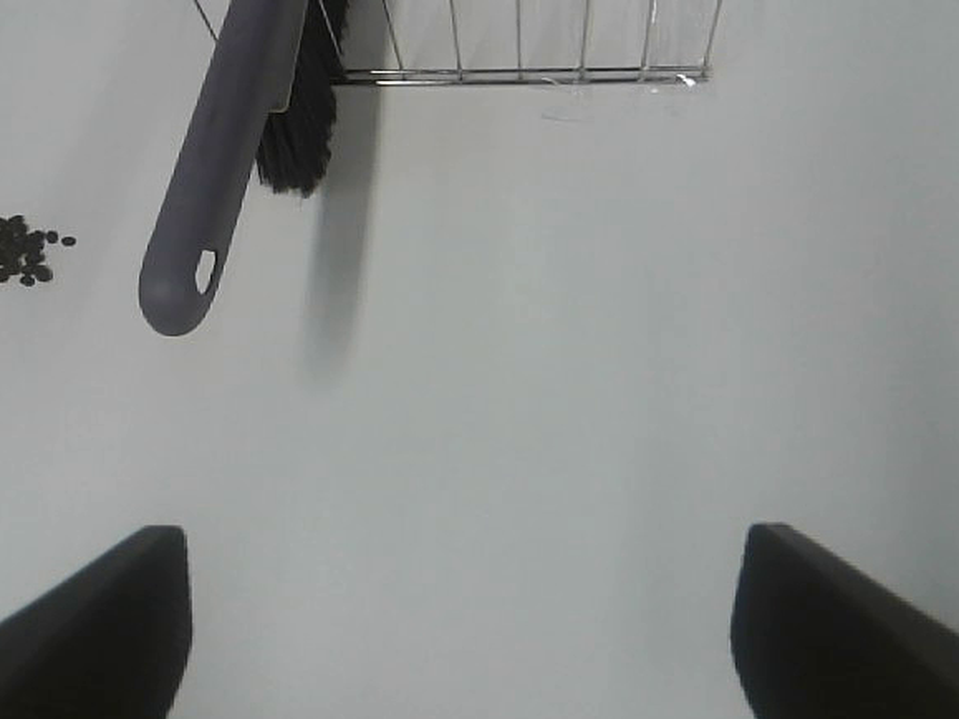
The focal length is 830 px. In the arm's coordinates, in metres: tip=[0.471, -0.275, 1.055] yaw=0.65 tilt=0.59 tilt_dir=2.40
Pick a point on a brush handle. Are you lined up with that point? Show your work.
Brush handle: at (254, 58)
Where the gripper would land: (519, 559)
Error right in the image ≈ -0.121 m
Error up in the image ≈ 0.235 m
Image right, in the arm's axes = (cos(yaw), sin(yaw)) = (cos(0.65), sin(0.65)) = (0.796, 0.605)
Image up, in the arm's axes = (-sin(yaw), cos(yaw)) = (-0.605, 0.796)
Move = error right · image right + error up · image up = -0.121 · (0.796, 0.605) + 0.235 · (-0.605, 0.796) = (-0.238, 0.114) m
New position = tip + move = (0.471, -0.275) + (-0.238, 0.114) = (0.233, -0.161) m
Distance to move = √((-0.238)² + 0.114²) = 0.264 m
Lined up (within 0.02 m)? 0.264 ≥ 0.02, so no
